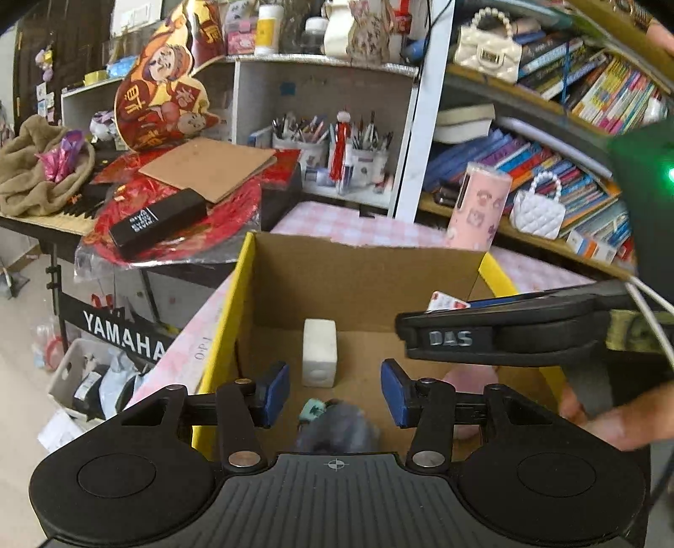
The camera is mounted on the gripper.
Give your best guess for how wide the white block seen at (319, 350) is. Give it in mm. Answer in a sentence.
A grasp on the white block seen at (319, 350) requires a jaw opening of about 30 millimetres.
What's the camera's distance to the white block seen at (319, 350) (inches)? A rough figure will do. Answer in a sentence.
The estimated depth of the white block seen at (319, 350) from the camera is 11 inches.
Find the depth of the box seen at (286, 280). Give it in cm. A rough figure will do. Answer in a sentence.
Relative to the camera, the box seen at (286, 280) sits at a depth of 30 centimetres.
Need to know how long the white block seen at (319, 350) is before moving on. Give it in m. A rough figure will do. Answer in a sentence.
Measured end to end, the white block seen at (319, 350) is approximately 0.06 metres.
